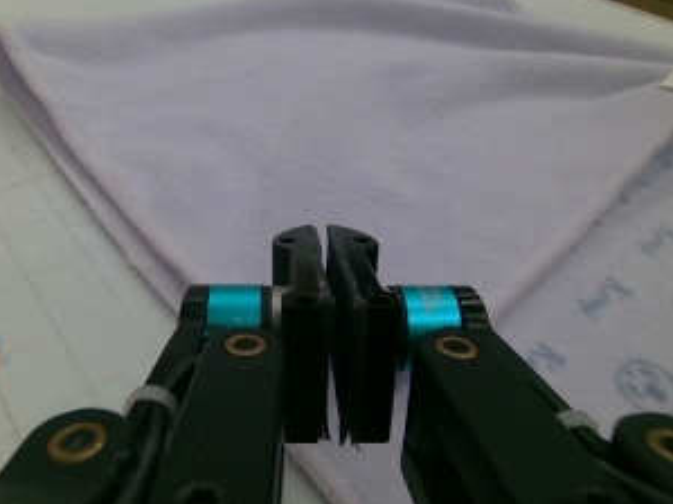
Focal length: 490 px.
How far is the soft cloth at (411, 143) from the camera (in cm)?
23.6
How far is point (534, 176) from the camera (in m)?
0.22
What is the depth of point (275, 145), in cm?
21.8
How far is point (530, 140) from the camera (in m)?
0.24
